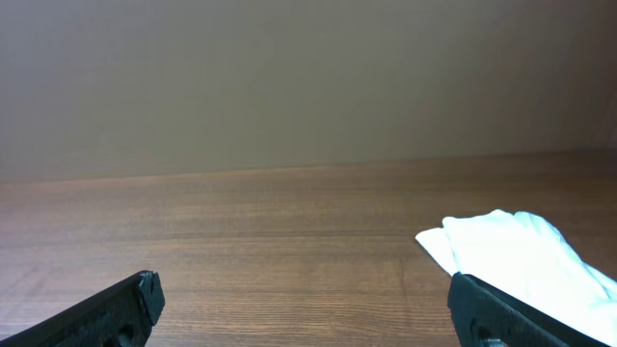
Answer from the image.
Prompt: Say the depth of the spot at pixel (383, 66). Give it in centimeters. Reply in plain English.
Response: Relative to the camera, the spot at pixel (383, 66) sits at a depth of 53.8 centimeters.

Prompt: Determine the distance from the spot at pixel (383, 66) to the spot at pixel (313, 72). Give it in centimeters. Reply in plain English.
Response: A straight line from the spot at pixel (383, 66) to the spot at pixel (313, 72) would be 12.0 centimeters long.

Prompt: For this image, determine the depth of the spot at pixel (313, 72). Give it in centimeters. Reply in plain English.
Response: The z-distance from the camera to the spot at pixel (313, 72) is 54.9 centimeters.

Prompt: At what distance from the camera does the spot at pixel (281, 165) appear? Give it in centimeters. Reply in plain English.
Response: Looking through the camera, the spot at pixel (281, 165) is about 63.8 centimeters away.

